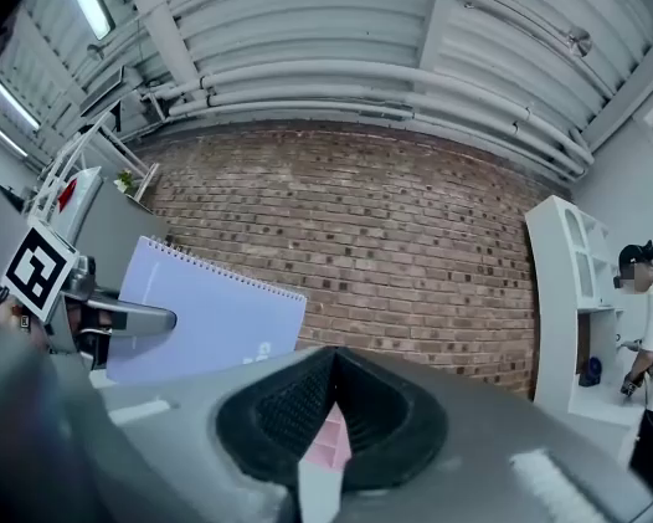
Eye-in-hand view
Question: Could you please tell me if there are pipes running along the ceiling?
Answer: Yes, there are.

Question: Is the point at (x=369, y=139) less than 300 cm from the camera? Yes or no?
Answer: yes

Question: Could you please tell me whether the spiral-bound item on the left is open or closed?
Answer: It appears to be closed, with its pale blue-purple cover showing.

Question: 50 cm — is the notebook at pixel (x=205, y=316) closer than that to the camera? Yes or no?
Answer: yes

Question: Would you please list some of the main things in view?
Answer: Spiral notebook, brick wall, ceiling pipes, white shelving unit, black-and-white square marker, gripper

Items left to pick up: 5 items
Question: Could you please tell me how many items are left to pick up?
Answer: 5 items

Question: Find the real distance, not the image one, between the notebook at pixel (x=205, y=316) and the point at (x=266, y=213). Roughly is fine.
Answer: around 87 cm

